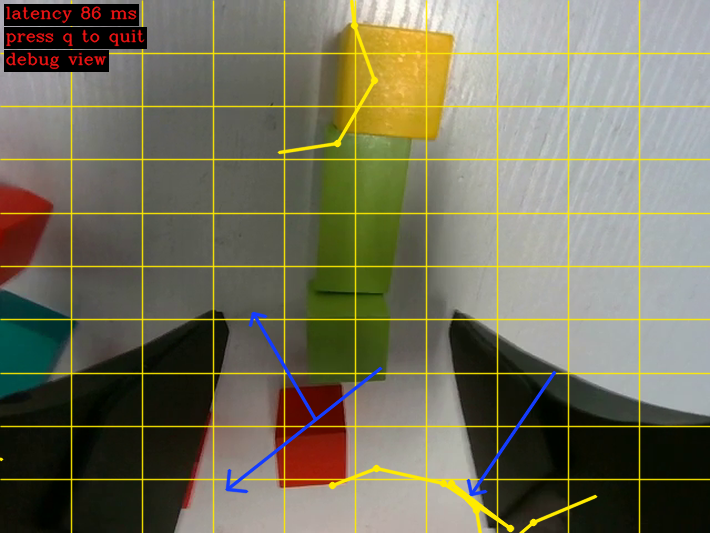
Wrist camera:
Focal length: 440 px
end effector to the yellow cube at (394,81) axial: 0.02 m
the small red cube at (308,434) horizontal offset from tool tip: left by 0.01 m
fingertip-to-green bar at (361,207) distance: 0.04 m
